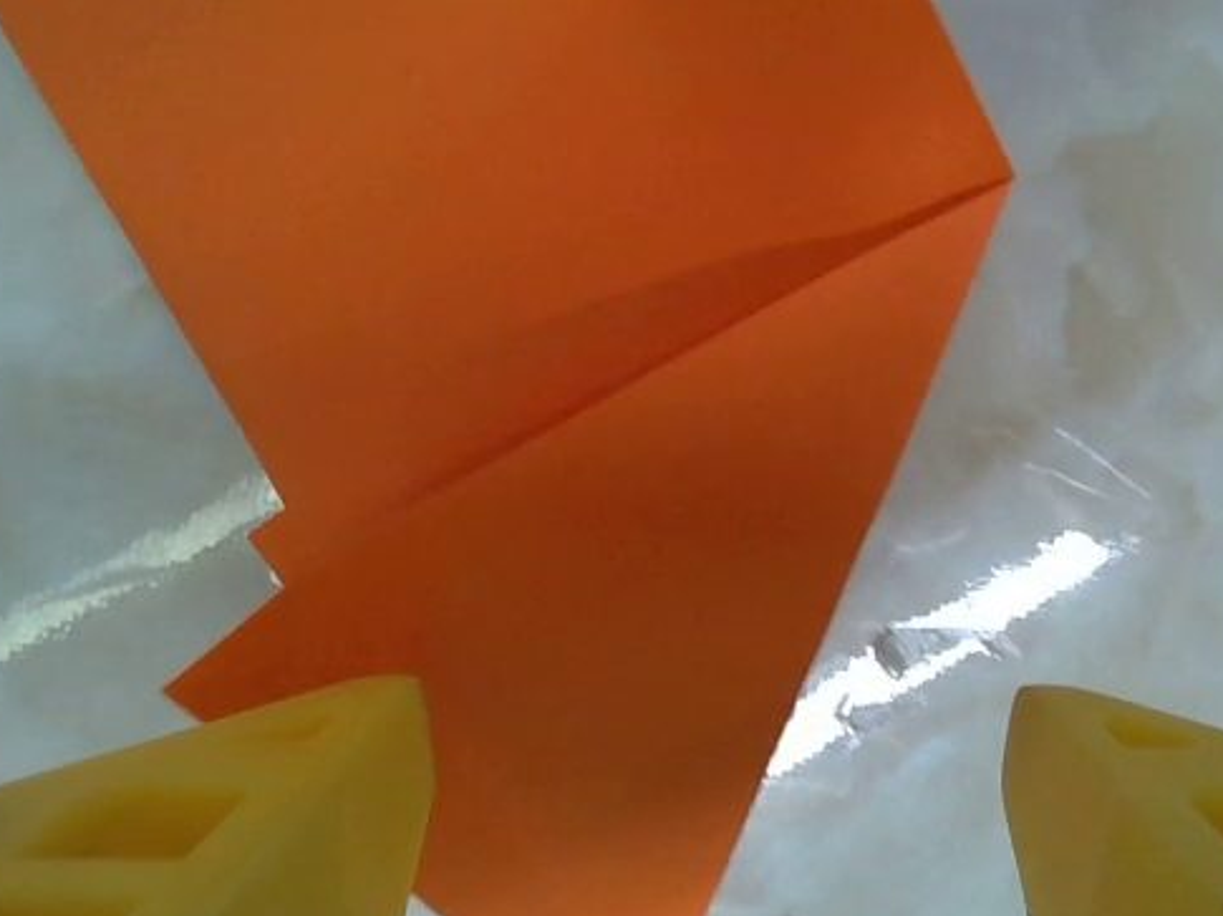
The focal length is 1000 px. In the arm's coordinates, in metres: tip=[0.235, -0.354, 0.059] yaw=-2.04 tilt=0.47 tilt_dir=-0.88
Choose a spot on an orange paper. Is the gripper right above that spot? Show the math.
Orange paper: at (558, 225)
Where the gripper would land: (694, 678)
Offset right in the image ≈ -0.015 m
Offset up in the image ≈ 0.049 m
Image right, in the arm's axes = (cos(yaw), sin(yaw)) = (cos(-2.04), sin(-2.04)) = (-0.452, -0.892)
Image up, in the arm's axes = (-sin(yaw), cos(yaw)) = (0.892, -0.452)
Move = offset right * image right + offset up * image up = -0.015 * (-0.452, -0.892) + 0.049 * (0.892, -0.452) = (0.050, -0.009) m
Target = tip + move = (0.235, -0.354) + (0.050, -0.009) = (0.285, -0.363) m
Distance to move = sqrt(0.050^2 + (-0.009)^2) = 0.051 m
Lined up (within 0.02 m)? 0.051 >= 0.02, so no
